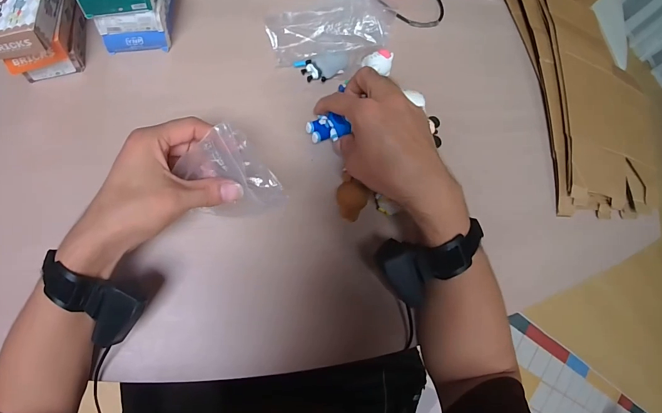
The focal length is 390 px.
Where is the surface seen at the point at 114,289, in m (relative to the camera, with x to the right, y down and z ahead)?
(-0.166, 0.071, 0.265)

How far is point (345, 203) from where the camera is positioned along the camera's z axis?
1.329 ft

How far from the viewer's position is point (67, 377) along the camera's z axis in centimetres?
25.8

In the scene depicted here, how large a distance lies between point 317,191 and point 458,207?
15.4 cm

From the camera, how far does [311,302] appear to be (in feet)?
1.30

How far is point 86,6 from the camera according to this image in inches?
11.43

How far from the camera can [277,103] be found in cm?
42.5

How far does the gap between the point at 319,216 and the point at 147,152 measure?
0.640 feet

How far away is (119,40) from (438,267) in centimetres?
42.0

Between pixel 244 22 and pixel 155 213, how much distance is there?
28.1 centimetres

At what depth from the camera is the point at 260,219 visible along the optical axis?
15.58 inches

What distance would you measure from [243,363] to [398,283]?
17.2 cm

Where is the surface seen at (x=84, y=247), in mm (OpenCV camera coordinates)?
(-191, 38, 258)

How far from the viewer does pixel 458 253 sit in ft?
1.10

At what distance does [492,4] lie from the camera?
1.779 feet

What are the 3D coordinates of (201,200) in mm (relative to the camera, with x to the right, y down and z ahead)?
(-106, -4, 306)

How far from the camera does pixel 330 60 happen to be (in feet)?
1.41
